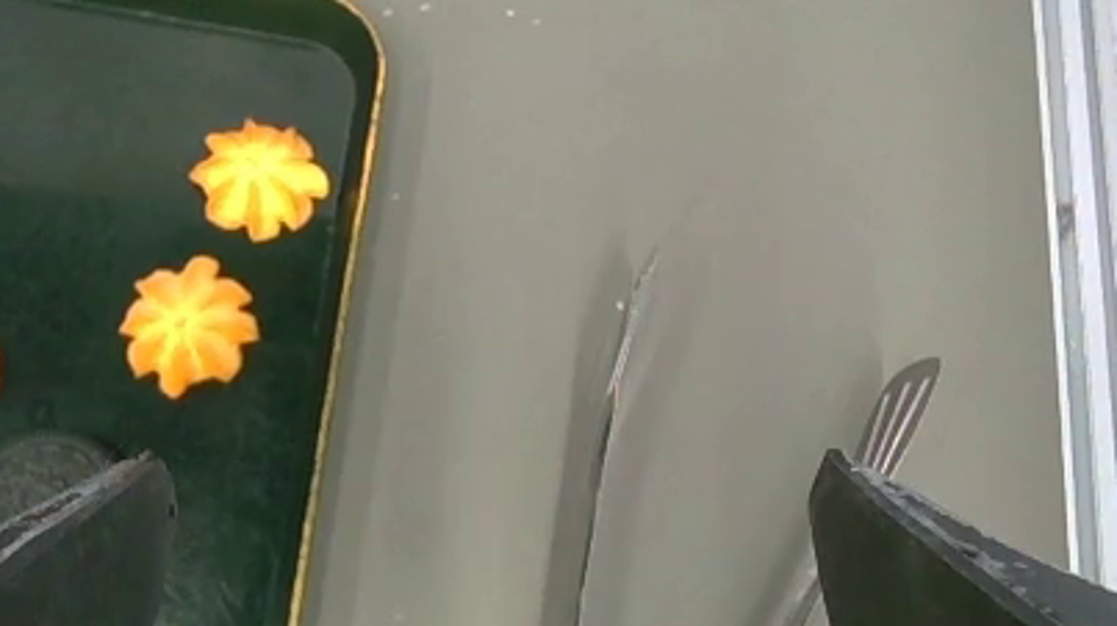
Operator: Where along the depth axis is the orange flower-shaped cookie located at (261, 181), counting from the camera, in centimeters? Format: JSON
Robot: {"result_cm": 36.9}
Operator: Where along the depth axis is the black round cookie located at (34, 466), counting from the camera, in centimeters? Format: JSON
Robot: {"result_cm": 33.2}
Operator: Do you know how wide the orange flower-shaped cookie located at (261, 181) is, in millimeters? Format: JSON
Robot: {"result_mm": 38}
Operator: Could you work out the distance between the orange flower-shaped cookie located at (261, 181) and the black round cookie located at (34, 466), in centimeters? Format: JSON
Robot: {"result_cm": 11.7}
